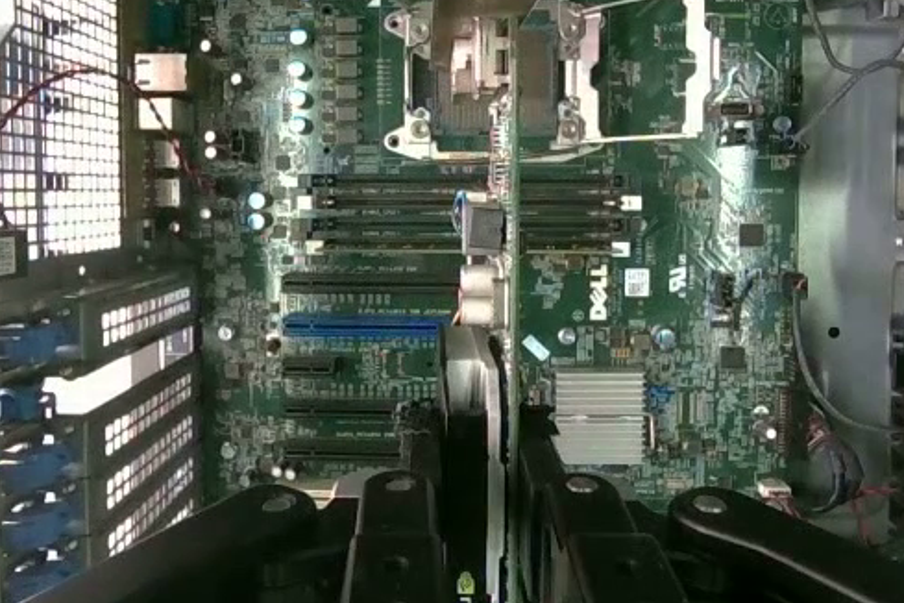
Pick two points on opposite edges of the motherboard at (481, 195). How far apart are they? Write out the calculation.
True size ≈ 30.1 cm
Edge pixels: (149, 197), (796, 195)
Size in pixels = √((796 − 149)² + (197 − 195)²) = 647 px
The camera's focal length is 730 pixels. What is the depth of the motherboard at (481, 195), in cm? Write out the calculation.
Depth = focal length × true size ÷ size in pixels = 730 × 30.1 ÷ 647 = 34.0 cm
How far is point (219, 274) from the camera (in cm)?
35.3
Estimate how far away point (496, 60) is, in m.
0.145
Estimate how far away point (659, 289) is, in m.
0.342
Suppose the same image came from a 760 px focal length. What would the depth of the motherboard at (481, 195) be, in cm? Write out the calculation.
Depth = focal length × true size ÷ size in pixels = 760 × 30.1 ÷ 647 = 35.4 cm
